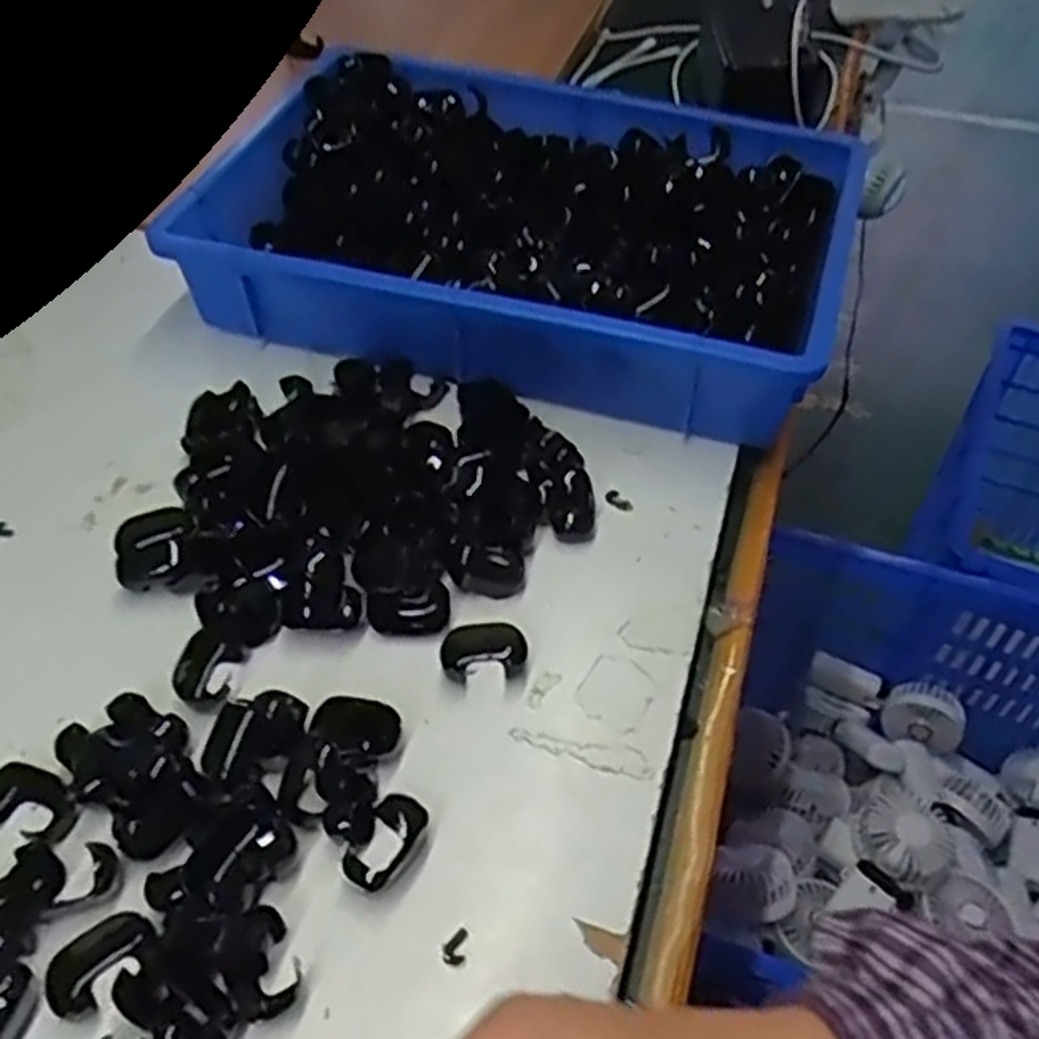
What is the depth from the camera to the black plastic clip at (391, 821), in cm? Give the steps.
Edges: (414, 798), (355, 887)
True size across the view ≈ 4.6 cm
Apparent size = √((414 - 355)² + (887 - 798)²) = 107 px
Focal length ≈ 920 px
Distance from the camera = focal length × true size / apparent size = 920 × 4.6 / 107 = 39.6 cm
